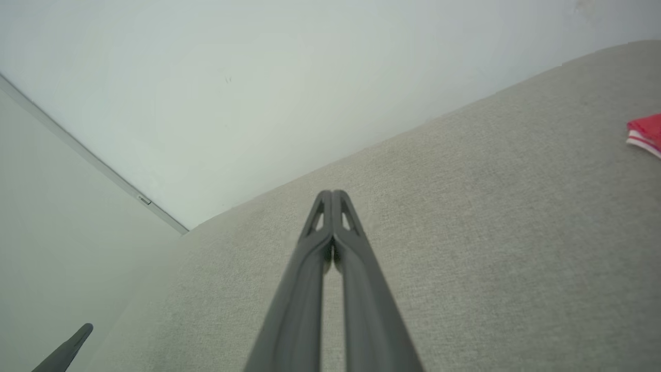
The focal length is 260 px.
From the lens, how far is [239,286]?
36.5cm

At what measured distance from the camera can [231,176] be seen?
2.844ft

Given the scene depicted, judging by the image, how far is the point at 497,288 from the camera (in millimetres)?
190

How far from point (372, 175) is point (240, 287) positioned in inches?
10.12

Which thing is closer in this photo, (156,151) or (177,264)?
(177,264)

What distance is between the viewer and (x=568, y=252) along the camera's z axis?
18.1 cm

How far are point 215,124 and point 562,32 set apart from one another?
0.858m

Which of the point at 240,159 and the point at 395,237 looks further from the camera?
the point at 240,159

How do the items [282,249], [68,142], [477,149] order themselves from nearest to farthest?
[477,149], [282,249], [68,142]

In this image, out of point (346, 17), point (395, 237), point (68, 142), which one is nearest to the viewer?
point (395, 237)

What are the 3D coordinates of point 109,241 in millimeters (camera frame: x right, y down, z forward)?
(-759, 201, 847)

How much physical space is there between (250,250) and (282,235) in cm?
6.8

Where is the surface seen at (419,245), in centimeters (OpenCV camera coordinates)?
(9.0, 6.3, 25.2)

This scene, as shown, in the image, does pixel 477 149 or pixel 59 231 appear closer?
pixel 477 149

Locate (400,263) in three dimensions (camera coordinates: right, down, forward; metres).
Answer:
(0.070, 0.080, 0.249)

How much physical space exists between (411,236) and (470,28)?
0.489 metres

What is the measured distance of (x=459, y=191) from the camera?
0.910 feet

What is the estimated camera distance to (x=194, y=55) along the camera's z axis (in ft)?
2.087

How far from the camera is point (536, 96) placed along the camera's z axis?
33.4 centimetres

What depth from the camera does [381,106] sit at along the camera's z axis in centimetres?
63.1

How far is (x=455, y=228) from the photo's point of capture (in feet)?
0.805

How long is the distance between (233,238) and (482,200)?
16.86 inches

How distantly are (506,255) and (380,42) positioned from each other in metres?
0.508
